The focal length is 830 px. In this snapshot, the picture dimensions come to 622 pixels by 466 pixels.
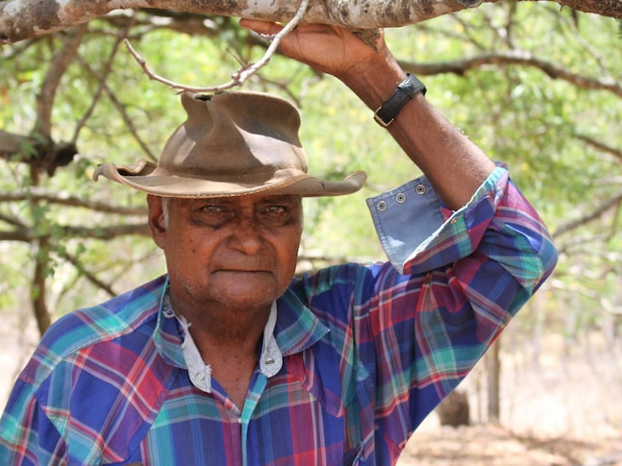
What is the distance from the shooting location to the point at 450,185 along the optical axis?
6.79 feet

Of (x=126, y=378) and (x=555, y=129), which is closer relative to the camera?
(x=126, y=378)

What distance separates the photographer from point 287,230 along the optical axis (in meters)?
2.15

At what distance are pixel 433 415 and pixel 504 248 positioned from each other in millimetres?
9245

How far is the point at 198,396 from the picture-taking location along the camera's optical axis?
2.08m

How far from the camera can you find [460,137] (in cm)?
206

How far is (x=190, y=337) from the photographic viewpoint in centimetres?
215

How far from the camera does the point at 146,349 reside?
6.95ft

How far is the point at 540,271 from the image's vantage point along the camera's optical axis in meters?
2.00

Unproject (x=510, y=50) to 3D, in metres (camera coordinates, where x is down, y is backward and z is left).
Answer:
(-1.10, -4.98, -1.19)

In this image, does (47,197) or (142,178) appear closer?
(142,178)

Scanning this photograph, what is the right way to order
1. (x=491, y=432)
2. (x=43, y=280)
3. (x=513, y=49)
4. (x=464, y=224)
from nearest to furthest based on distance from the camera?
(x=464, y=224)
(x=43, y=280)
(x=513, y=49)
(x=491, y=432)

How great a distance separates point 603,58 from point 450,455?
11.4ft

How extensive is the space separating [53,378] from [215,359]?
1.37 ft

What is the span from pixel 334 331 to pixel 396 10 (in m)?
0.94

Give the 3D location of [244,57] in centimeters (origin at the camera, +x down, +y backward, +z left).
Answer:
(-104, -485, 39)

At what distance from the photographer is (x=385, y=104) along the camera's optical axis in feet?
6.79

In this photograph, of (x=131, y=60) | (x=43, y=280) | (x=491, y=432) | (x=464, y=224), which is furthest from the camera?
(x=491, y=432)

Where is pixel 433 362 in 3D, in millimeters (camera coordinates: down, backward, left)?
(343, -2188, -323)

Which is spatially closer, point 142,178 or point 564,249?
point 142,178

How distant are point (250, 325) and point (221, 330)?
79 millimetres

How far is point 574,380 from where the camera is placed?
46.8 feet

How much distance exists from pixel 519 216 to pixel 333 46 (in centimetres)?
62
